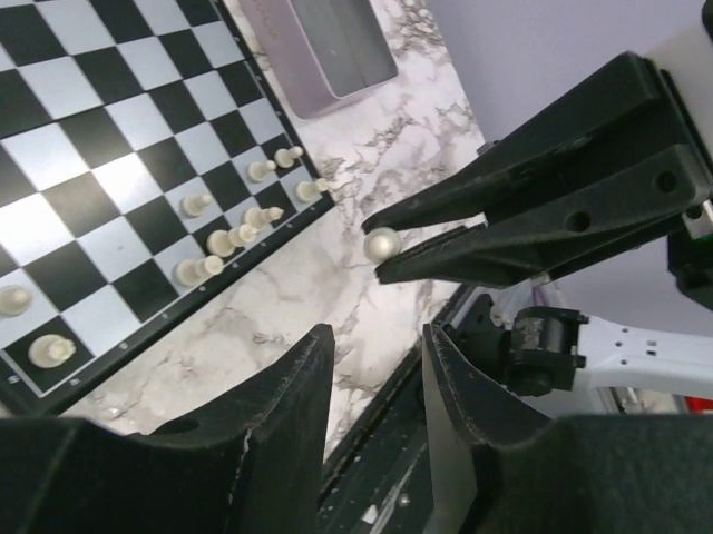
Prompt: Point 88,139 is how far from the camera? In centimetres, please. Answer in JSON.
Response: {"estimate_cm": 31.2}

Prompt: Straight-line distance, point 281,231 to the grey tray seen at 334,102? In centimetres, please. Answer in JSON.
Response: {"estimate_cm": 12.9}

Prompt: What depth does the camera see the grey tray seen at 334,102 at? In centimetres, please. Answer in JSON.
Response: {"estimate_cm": 43.5}

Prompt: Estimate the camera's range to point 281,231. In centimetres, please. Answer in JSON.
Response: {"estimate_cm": 40.4}

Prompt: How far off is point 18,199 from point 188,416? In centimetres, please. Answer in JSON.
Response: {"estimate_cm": 26.5}

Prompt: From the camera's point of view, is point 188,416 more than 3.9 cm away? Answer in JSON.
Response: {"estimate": true}

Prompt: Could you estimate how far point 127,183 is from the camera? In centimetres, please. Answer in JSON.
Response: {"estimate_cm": 32.4}

